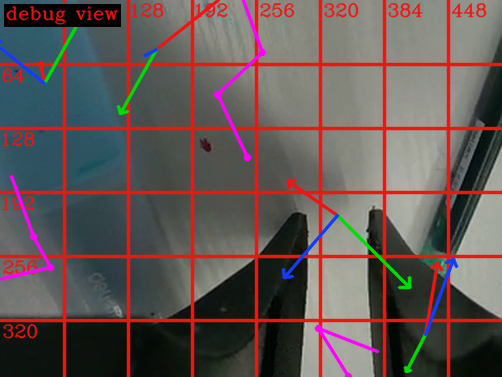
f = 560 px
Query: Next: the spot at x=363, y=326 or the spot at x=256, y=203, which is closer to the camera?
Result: spot at x=256, y=203
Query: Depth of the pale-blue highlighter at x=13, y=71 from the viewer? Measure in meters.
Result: 0.088
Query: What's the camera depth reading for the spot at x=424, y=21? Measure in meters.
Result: 0.132
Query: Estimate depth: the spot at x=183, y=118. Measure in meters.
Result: 0.122
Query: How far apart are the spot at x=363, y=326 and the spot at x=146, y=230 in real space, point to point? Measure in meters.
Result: 0.099
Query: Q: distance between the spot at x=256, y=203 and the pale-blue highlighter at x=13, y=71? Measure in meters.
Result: 0.068
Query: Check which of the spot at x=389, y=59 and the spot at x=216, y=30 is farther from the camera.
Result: spot at x=389, y=59
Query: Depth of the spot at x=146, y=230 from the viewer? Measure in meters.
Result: 0.121
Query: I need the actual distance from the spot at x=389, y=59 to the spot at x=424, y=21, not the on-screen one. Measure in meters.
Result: 0.013
